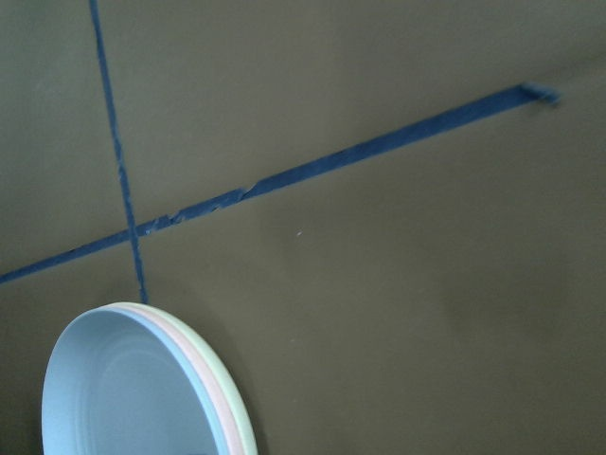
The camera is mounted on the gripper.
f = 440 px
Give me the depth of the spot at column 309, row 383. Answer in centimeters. 26.2
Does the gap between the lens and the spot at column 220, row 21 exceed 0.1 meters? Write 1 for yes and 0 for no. 1
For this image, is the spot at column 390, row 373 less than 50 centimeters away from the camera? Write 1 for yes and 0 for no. 1
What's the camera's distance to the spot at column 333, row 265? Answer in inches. 10.0
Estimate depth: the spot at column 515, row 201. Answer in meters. 0.205
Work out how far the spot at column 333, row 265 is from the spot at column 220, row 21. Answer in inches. 7.2
